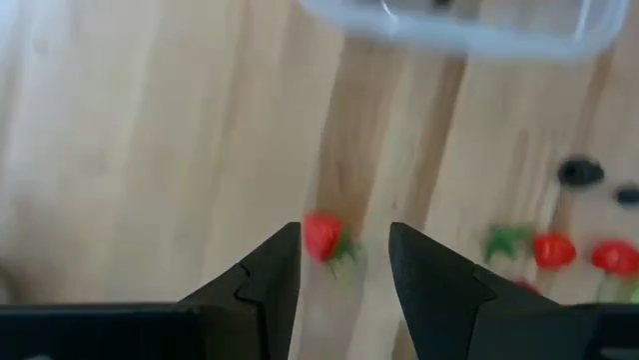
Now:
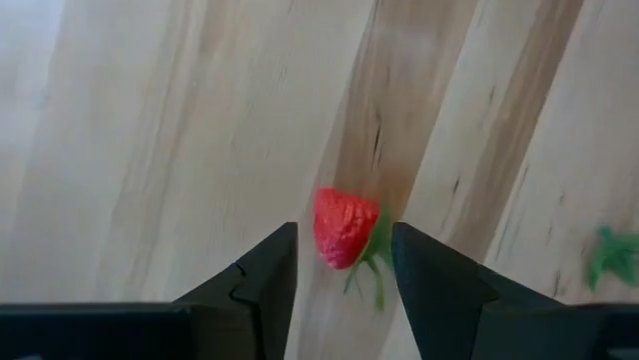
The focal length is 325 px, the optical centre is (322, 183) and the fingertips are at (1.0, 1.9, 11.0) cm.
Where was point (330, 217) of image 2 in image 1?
[313, 234]
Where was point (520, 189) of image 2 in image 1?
[436, 205]
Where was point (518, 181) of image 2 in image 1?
[433, 201]
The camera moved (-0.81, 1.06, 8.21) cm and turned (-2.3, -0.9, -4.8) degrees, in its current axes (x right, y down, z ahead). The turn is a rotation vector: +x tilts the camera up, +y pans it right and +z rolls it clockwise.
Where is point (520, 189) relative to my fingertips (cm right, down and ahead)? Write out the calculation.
Same point in image 1: (436, 205)
Lens distortion: small
Corrected for the turn = (436, 205) rotated by (2.3, 0.9, 4.8) degrees = (440, 202)
Parallax in x = 440 - 520 = -80 px
Pixels from centre = 440 - 322 = 118 px
Depth = (focal length * move right - pixels from centre * move ahead) / parallax = (325 * (-0.81) - 118 * 8.21) / (-80) = (-263.25 - 968.78) / (-80) = -1232.03 / (-80) = 15.4 cm
Right of the camera = (x - centre x) * depth / focal length = (520 - 322) * 15.4 / 325 = 9.4 cm
Down from the camera = (y - centre y) * depth / focal length = (189 - 183) * 15.4 / 325 = 0.3 cm
Offset = (right, down, depth) - fingertips = (9.4, 0.3, 15.4) - (1.0, 1.9, 11.0) = (8.4, -1.6, 4.4) cm
Would the fingertips close on that exact spot? no
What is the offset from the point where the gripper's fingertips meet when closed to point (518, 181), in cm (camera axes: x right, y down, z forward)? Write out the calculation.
Same point in image 1: (433, 201)
Lens distortion: small
Corrected for the turn = (433, 201) rotated by (2.3, 0.9, 4.8) degrees = (437, 197)
Parallax in x = 437 - 518 = -81 px
Pixels from centre = 437 - 322 = 115 px
Depth = (focal length * move right - pixels from centre * move ahead) / parallax = (325 * (-0.81) - 115 * 8.21) / (-81) = (-263.25 - 944.15) / (-81) = -1207.4 / (-81) = 14.9 cm
Right of the camera = (x - centre x) * depth / focal length = (518 - 322) * 14.9 / 325 = 9.0 cm
Down from the camera = (y - centre y) * depth / focal length = (181 - 183) * 14.9 / 325 = -0.1 cm
Offset = (right, down, depth) - fingertips = (9.0, -0.1, 14.9) - (1.0, 1.9, 11.0) = (8.0, -2.0, 3.9) cm
Would the fingertips close on that exact spot? no
